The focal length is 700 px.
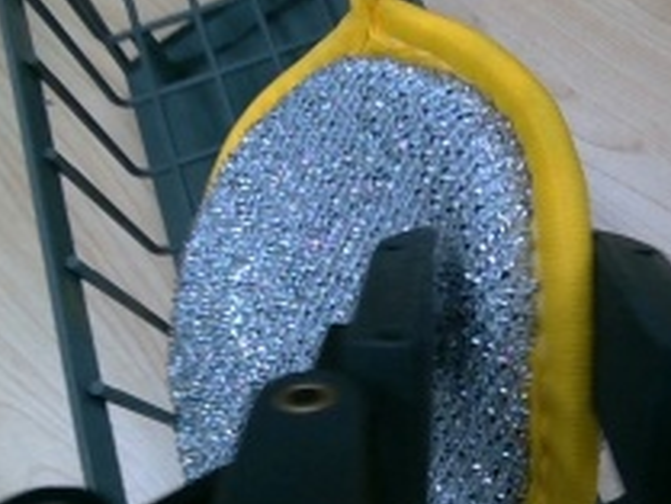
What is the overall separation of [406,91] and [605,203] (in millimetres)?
151

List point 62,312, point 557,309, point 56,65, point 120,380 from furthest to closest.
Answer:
point 56,65
point 120,380
point 62,312
point 557,309

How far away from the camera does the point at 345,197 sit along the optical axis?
0.119 m

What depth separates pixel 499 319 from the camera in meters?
0.092

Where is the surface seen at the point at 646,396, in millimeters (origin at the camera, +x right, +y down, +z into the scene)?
(33, 15, 70)

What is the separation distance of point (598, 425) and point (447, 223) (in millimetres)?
35

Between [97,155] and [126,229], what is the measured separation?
0.052m

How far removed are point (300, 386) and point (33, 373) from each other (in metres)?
0.200

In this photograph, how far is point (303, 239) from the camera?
0.126 m

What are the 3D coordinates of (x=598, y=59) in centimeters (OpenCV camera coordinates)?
(10.2, -7.5, 25.9)

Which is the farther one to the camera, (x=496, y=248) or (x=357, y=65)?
(x=357, y=65)

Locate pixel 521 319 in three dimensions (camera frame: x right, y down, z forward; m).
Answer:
(0.025, 0.009, 0.091)

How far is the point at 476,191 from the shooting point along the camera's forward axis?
0.097 m

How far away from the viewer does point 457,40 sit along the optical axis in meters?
0.106

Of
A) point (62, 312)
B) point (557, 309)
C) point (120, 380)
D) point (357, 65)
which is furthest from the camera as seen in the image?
point (120, 380)

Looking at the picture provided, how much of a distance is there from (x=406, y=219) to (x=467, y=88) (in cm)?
2.2

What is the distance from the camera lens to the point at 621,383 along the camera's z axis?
0.077m

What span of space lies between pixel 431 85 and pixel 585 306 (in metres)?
0.041

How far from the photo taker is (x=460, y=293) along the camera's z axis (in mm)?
97

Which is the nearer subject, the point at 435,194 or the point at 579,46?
the point at 435,194

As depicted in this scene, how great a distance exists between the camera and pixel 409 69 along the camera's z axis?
0.109m

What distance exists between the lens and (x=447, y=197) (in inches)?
3.93
